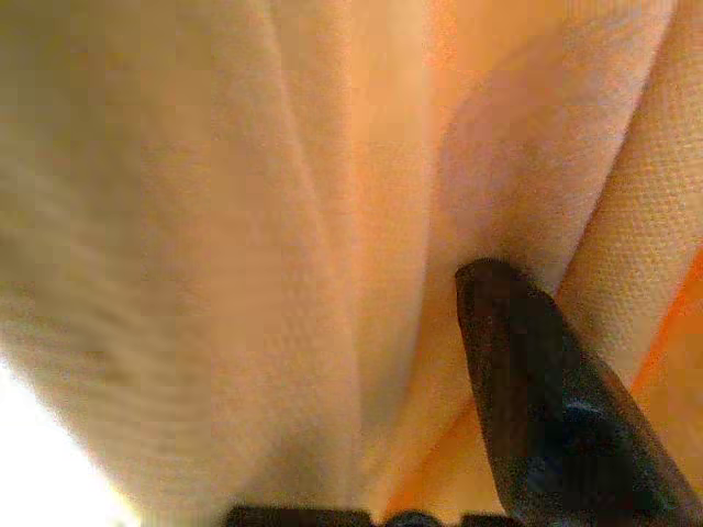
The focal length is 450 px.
viewer distance to the point at x=214, y=68:
57 millimeters
the point at x=581, y=349 camera depth:
65 millimeters
range the point at x=167, y=234 to the point at x=214, y=68:
23 millimeters
the point at x=400, y=279 range from camera:
77 millimeters
the point at x=210, y=201 depth value:
62 millimeters
the point at x=167, y=234 depth value:
60 millimeters
